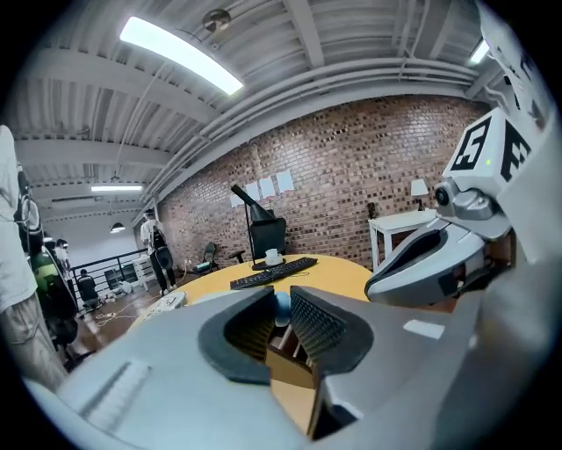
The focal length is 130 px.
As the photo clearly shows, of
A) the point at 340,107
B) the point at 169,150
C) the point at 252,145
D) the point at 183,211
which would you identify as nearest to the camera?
the point at 340,107

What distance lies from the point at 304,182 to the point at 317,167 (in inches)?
10.75

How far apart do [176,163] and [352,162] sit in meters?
3.349

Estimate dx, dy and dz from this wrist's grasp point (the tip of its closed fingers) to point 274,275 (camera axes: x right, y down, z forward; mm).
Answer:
(-34, 189, 479)

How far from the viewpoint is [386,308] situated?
5.1 cm

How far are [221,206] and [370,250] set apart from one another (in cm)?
258.6

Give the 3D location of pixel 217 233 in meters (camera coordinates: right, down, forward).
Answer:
(-1.281, 0.204, 2.555)

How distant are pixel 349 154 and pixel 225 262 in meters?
2.879

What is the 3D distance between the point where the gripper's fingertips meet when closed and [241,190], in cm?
74.3

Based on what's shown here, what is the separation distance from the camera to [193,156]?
88.37 inches

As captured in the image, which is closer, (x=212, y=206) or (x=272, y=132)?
(x=272, y=132)

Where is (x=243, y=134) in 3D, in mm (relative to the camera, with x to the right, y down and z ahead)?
(-641, -1586, 2040)

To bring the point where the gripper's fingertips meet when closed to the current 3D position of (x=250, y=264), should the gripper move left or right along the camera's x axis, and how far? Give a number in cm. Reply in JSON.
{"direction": "left", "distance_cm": 21.0}

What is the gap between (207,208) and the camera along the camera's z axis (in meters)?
2.587

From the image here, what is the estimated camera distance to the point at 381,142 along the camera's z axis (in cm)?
131.8

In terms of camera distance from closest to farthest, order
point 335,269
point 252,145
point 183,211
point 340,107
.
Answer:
point 335,269 < point 340,107 < point 252,145 < point 183,211

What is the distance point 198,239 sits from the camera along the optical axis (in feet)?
9.340

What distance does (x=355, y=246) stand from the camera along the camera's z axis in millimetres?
1625

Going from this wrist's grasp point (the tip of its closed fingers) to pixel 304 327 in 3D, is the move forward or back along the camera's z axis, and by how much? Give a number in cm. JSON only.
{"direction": "back", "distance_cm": 2.8}

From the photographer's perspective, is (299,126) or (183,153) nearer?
(299,126)

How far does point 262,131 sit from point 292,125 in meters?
0.507

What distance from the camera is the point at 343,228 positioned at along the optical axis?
165.8cm

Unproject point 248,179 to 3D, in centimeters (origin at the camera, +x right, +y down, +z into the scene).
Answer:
(-53.2, -73.1, 211.6)

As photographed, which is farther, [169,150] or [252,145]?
[169,150]

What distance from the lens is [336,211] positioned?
166.5cm

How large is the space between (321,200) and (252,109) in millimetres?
1655

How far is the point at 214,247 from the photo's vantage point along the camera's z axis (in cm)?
249.0
